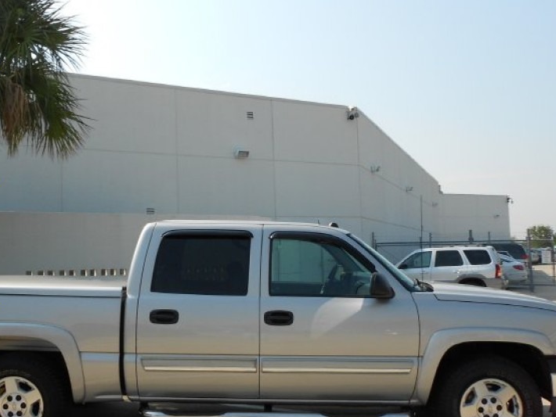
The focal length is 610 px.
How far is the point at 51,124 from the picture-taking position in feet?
30.5

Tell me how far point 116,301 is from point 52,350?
0.69 meters

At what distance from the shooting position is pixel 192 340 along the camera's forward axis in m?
4.77

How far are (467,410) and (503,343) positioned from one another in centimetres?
62

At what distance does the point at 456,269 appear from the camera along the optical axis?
57.4ft

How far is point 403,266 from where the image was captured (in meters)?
17.8

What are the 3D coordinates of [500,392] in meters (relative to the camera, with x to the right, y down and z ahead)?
(1.75, 1.46, 4.97)

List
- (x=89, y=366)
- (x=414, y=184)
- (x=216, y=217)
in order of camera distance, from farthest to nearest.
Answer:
(x=414, y=184)
(x=216, y=217)
(x=89, y=366)

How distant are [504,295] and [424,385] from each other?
1.03 metres

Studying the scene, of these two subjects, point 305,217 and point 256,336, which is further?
point 305,217

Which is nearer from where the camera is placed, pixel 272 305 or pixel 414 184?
pixel 272 305

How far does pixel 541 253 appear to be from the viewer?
5960 centimetres

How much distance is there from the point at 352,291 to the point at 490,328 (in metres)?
1.10

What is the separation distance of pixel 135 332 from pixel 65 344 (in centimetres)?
57

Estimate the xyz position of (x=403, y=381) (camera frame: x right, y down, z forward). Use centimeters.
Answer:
(99, 137, 489)

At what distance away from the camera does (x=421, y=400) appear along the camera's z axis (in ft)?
16.2

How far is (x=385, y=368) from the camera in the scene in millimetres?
4860

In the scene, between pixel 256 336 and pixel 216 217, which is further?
pixel 216 217

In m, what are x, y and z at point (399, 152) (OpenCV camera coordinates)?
(6.33, -2.90, 32.48)

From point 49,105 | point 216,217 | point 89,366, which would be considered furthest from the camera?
point 216,217

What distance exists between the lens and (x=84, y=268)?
12.0 metres

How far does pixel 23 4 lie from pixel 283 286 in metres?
6.55

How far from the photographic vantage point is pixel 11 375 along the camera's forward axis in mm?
4791
